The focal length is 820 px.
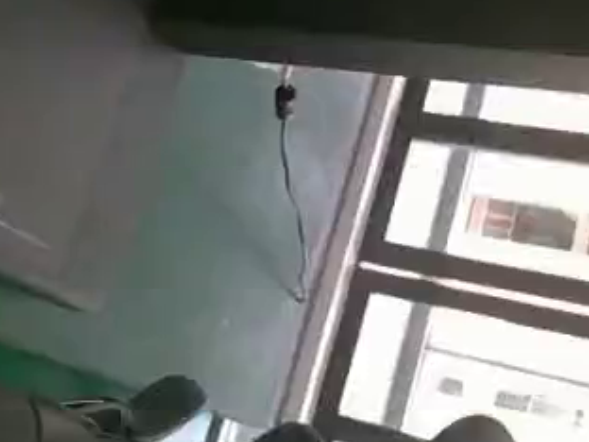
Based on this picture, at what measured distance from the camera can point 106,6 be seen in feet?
1.282

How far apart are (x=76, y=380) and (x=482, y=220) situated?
2.930m

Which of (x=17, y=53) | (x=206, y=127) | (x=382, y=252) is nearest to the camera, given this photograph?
(x=17, y=53)

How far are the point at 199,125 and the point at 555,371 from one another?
2.657 meters

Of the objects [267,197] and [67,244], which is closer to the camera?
[67,244]

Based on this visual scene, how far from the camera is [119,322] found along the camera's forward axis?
46.2 cm

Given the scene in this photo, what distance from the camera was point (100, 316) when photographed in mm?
443

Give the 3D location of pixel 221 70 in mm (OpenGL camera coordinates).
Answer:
(-45, 92, -507)

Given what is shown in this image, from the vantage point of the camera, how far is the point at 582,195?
3.158m

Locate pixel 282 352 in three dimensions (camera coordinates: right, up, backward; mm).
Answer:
(-10, -112, -696)

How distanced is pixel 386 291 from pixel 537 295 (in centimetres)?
55.3

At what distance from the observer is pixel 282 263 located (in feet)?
2.153

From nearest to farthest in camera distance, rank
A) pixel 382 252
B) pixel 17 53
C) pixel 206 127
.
pixel 17 53
pixel 206 127
pixel 382 252

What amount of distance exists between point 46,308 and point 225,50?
0.161m

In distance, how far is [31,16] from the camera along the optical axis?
347 mm

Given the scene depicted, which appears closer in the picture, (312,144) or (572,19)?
(572,19)

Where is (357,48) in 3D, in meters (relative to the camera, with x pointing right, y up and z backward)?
(0.030, 0.082, -0.391)

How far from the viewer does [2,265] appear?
14.11 inches

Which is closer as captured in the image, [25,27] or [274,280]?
[25,27]

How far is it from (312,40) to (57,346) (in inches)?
7.83

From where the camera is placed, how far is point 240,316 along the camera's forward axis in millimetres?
608

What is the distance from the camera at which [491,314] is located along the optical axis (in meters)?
2.972

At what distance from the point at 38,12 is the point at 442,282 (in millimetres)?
2786
